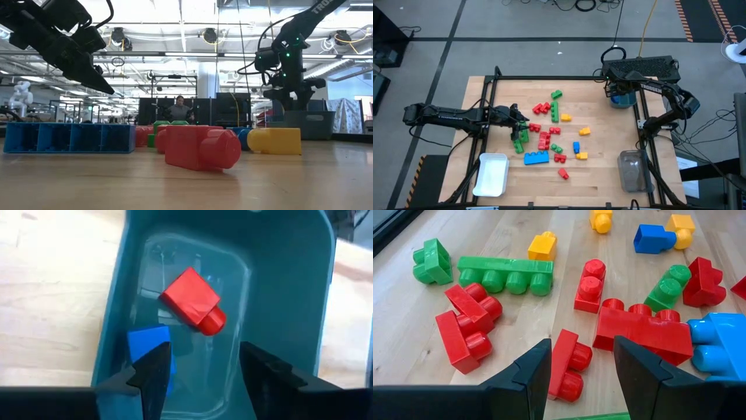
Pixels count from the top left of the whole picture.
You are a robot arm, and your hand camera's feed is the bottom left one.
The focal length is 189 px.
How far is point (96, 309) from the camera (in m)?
0.160
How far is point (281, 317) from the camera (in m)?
0.160
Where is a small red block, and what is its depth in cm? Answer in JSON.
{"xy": [194, 302], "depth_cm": 15.0}
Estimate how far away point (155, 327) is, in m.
0.142
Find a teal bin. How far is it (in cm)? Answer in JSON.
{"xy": [291, 297], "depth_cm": 15.3}
